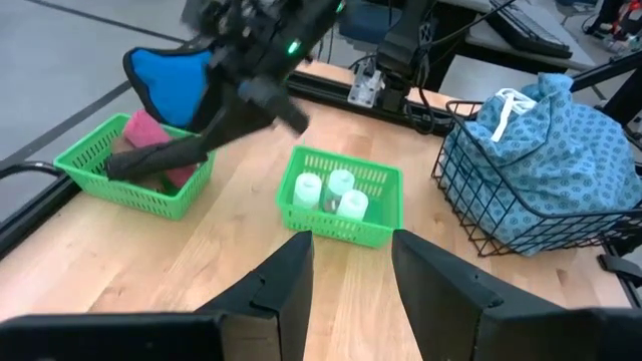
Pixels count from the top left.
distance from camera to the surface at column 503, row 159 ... 16 inches
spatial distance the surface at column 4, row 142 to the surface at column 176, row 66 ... 64 inches
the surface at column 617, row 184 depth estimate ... 17 inches
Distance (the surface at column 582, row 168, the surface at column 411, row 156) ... 10 inches
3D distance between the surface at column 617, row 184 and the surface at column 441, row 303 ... 20 inches
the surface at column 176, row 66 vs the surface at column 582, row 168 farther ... the surface at column 176, row 66
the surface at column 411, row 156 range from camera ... 23 inches
